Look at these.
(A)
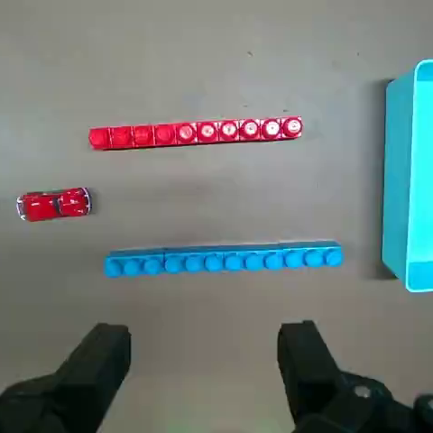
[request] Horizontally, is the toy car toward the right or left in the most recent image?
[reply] left
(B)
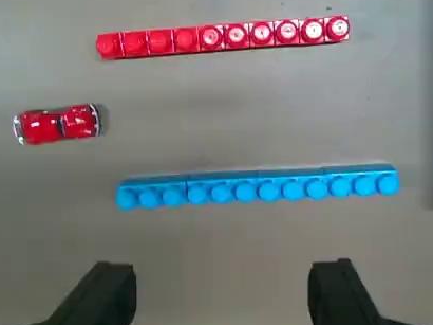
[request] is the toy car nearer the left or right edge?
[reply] left
